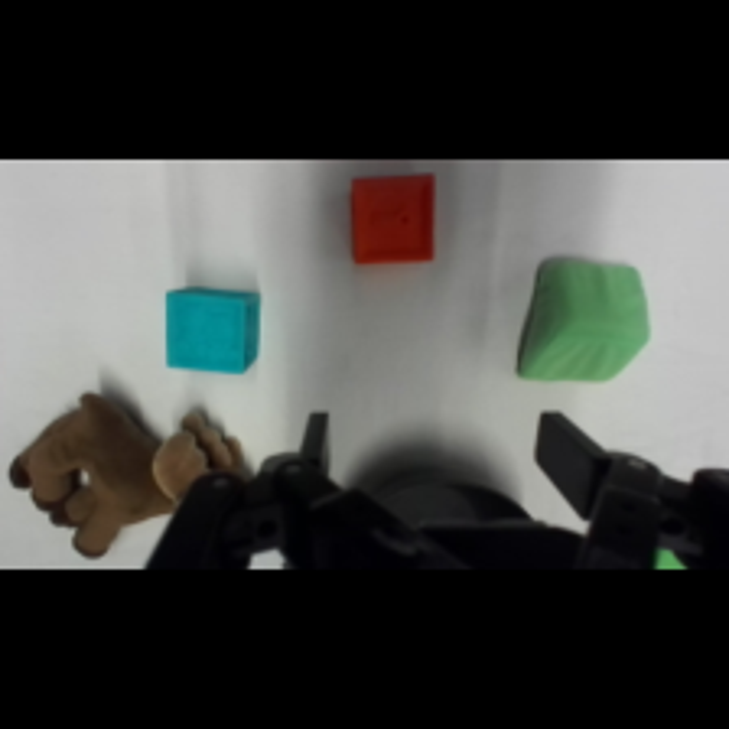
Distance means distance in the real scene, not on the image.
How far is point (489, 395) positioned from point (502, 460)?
67mm

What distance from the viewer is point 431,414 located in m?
0.358

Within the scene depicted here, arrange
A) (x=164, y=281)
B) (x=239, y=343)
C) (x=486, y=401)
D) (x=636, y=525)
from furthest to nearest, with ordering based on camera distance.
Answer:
(x=486, y=401) > (x=164, y=281) > (x=239, y=343) > (x=636, y=525)

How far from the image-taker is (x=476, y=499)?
366mm

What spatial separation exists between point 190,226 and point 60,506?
0.888ft

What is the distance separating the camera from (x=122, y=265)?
1.051 feet

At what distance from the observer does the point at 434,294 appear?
332mm

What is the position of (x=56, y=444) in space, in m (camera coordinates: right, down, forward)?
(-0.241, 0.058, 0.307)

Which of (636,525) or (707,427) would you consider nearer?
(636,525)

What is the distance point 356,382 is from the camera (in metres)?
0.349

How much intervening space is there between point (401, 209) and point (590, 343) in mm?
174

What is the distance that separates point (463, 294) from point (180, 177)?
0.799ft

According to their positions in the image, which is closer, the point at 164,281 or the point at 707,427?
the point at 164,281

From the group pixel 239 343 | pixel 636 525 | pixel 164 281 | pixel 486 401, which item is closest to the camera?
pixel 636 525

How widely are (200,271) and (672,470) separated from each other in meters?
0.467

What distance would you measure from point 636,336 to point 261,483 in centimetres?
30.2

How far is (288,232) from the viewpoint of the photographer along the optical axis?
12.48 inches

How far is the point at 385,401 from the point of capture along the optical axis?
35.4cm

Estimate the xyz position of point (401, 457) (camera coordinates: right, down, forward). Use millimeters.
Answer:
(34, 82, 367)

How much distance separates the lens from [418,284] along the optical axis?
1.080ft

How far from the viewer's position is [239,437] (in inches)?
14.13

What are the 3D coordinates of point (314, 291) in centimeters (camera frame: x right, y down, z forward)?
(-4.3, -6.6, 32.8)

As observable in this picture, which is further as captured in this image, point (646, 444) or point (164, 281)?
point (646, 444)
